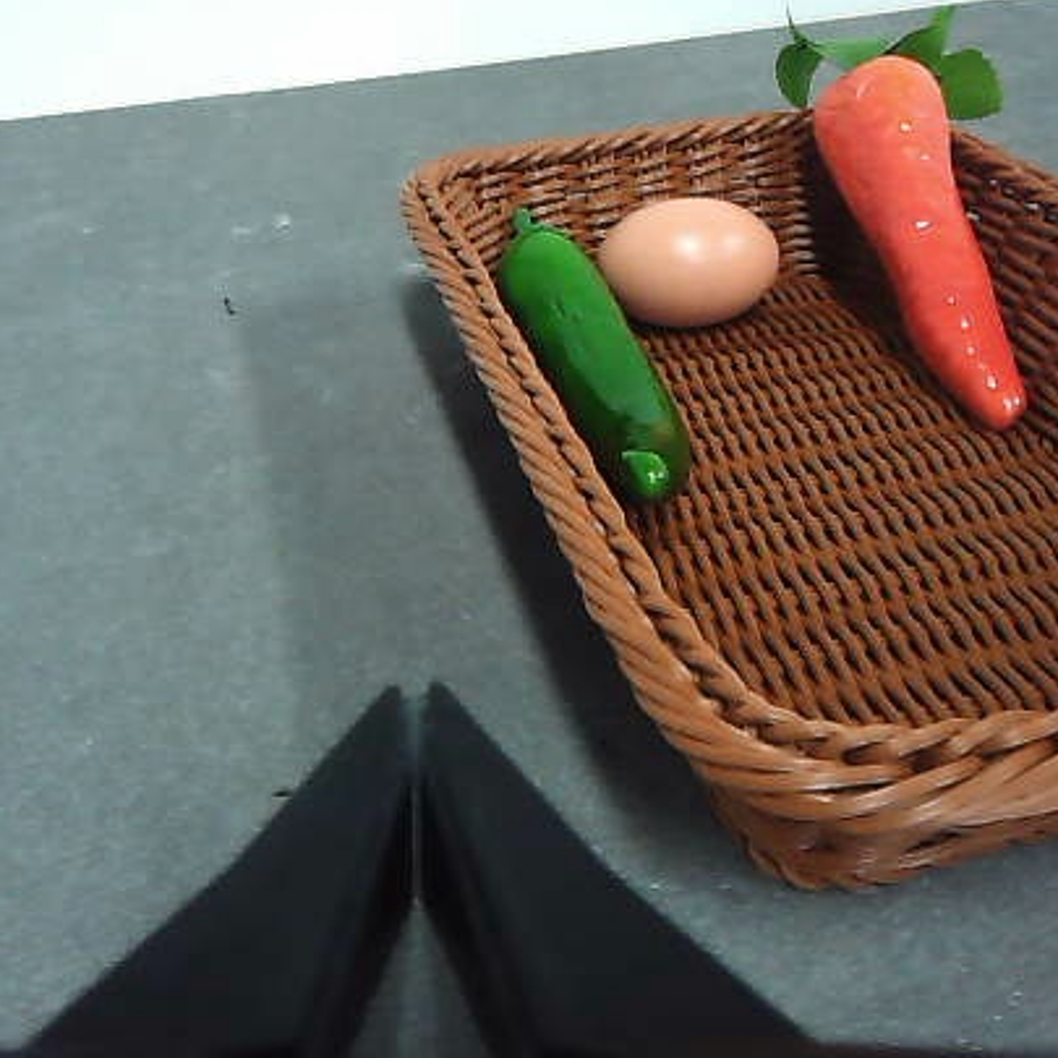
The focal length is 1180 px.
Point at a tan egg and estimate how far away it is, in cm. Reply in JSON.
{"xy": [696, 259], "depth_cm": 38.7}
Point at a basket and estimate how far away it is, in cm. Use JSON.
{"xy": [928, 638], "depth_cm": 28.1}
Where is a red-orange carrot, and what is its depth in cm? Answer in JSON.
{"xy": [881, 118], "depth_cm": 39.4}
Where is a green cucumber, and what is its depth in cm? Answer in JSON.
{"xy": [620, 406], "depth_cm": 32.8}
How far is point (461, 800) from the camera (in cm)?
9.4
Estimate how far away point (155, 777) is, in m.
0.275
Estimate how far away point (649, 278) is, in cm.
39.3
